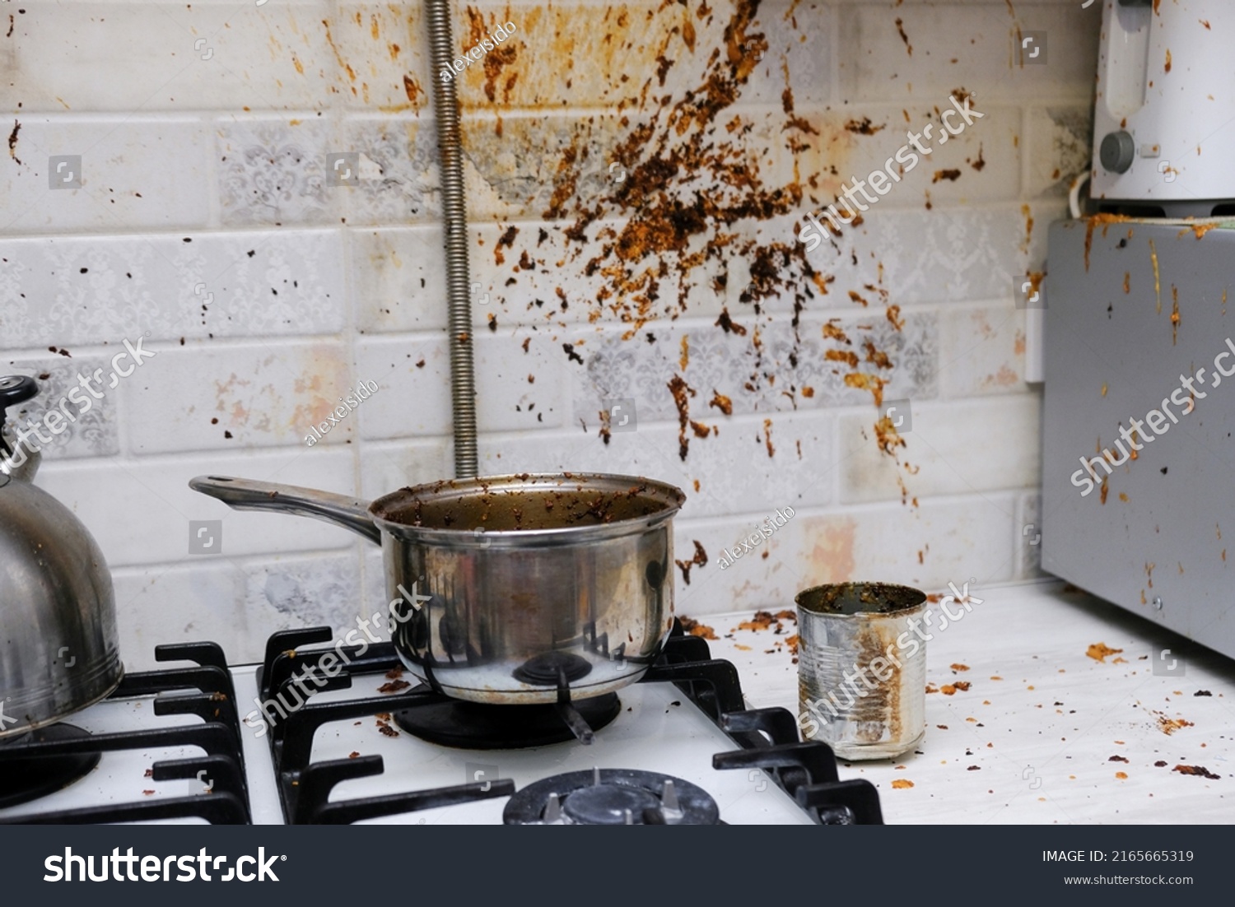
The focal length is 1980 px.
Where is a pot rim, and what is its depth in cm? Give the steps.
Pixel: (524, 484)
Endpoints: (370, 516), (684, 501)
Apparent size = √((684 - 370)² + (516 - 501)²) = 314 px
Real size ≈ 18.1 cm
Distance from the camera = focal length × real size / apparent size = 1980 × 18.1 / 314 = 114.1 cm
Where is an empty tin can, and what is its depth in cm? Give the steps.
Pixel: (862, 667)
Endpoints: (856, 583), (869, 758)
Apparent size = √((869 - 856)² + (758 - 583)²) = 175 px
Real size ≈ 10.0 cm
Distance from the camera = focal length × real size / apparent size = 1980 × 10.0 / 175 = 113.1 cm
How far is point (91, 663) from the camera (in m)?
1.098
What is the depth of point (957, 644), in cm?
133.0
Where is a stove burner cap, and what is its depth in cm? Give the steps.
Pixel: (500, 722)
Endpoints: (399, 724), (617, 714)
Apparent size = √((617 - 399)² + (724 - 714)²) = 218 px
Real size ≈ 12.6 cm
Distance from the camera = focal length × real size / apparent size = 1980 × 12.6 / 218 = 114.4 cm
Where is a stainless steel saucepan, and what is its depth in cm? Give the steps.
Pixel: (511, 576)
Endpoints: (189, 484), (671, 610)
Apparent size = √((671 - 189)² + (610 - 484)²) = 498 px
Real size ≈ 27.3 cm
Distance from the camera = focal length × real size / apparent size = 1980 × 27.3 / 498 = 108.5 cm
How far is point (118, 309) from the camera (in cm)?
126.4
